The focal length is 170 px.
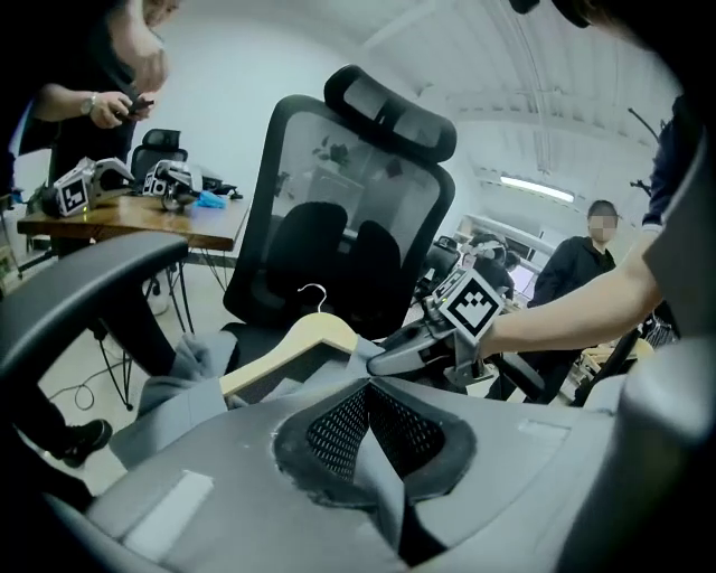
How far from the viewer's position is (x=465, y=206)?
268.4 centimetres

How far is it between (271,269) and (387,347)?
275 millimetres

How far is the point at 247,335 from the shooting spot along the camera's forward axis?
331 millimetres

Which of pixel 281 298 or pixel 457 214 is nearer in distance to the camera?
pixel 281 298

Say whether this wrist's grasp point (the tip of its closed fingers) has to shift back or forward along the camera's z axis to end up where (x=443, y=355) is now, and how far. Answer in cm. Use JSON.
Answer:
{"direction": "forward", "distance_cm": 8.7}

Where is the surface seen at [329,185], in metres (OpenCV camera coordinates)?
(-0.064, -0.224, 0.325)

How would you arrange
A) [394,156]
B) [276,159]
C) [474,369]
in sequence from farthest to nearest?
[394,156] → [276,159] → [474,369]

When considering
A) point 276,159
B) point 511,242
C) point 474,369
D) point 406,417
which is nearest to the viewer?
point 406,417

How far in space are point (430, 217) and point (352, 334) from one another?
0.390 meters

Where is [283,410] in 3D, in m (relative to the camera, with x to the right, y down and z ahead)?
(-0.034, 0.055, 0.063)

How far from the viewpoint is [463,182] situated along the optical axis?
235.2 cm

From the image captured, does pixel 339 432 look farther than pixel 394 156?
No

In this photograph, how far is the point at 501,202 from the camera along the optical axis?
2.650 metres

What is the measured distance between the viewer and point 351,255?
39.5 cm

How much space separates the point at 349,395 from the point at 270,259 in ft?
1.051

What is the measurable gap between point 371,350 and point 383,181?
0.379 metres

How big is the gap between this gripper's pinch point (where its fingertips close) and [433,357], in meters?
0.132

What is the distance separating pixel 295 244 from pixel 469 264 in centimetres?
170.3

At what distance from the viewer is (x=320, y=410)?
0.064m

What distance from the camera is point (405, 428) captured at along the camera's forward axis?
6.4 cm

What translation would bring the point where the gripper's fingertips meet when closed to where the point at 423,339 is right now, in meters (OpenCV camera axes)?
(0.074, 0.012, 0.094)

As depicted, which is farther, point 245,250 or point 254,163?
point 254,163

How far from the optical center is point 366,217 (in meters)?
0.381

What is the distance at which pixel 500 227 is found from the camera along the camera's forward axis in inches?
89.66

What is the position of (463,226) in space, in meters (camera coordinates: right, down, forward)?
(1.969, -1.184, 2.777)

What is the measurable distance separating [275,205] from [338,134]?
21.4 cm

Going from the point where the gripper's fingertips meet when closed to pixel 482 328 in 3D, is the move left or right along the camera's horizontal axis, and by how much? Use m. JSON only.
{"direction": "right", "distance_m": 0.136}
